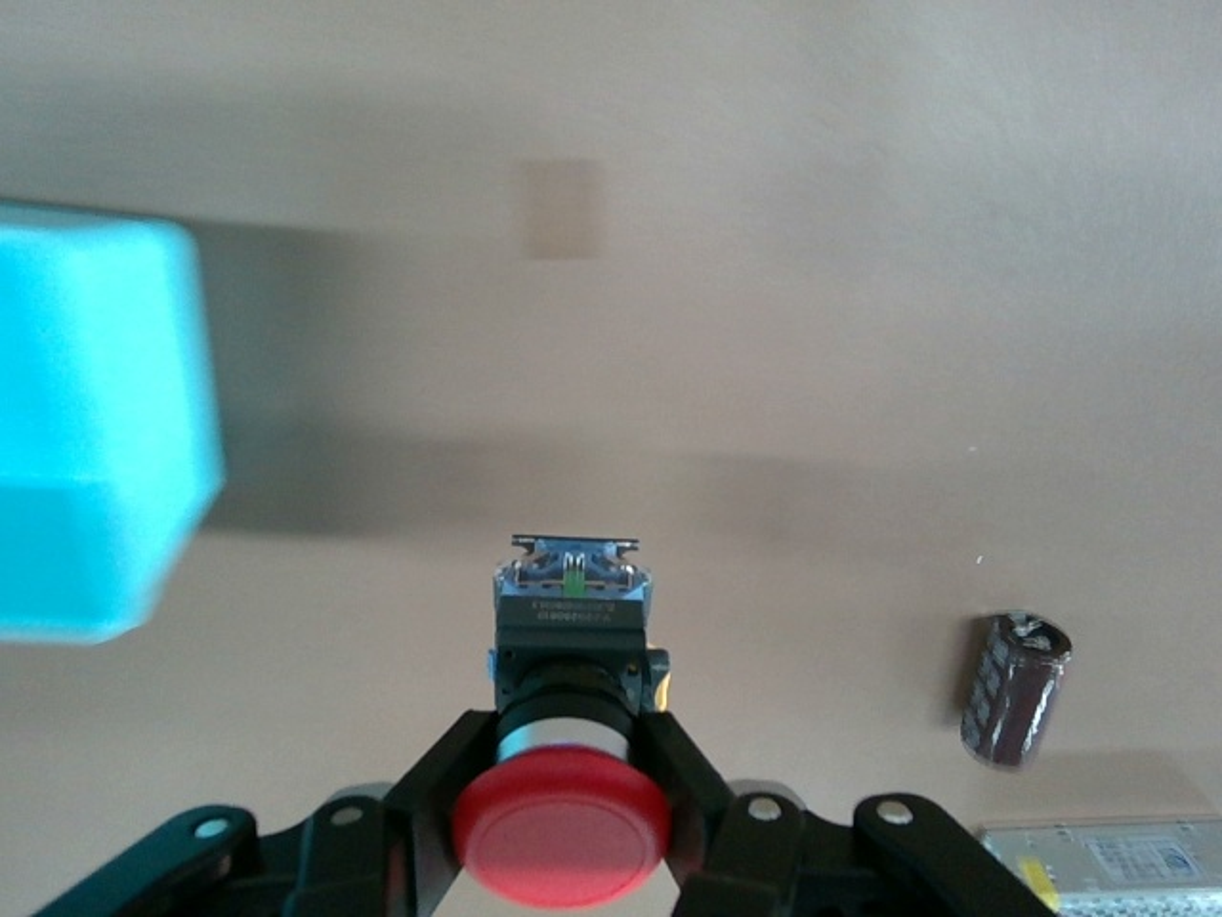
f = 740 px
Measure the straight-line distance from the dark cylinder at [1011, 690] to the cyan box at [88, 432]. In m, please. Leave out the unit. 0.326
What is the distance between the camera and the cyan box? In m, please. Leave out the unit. 0.179
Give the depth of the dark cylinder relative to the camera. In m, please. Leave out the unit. 0.297
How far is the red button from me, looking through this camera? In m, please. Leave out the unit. 0.124
